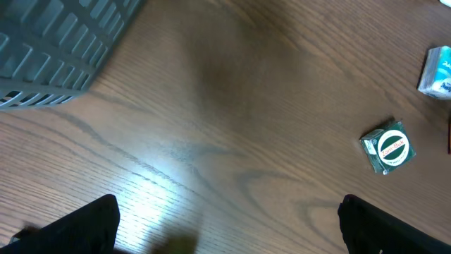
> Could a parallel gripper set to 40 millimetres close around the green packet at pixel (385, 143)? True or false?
False
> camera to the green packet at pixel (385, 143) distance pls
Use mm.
350 millimetres
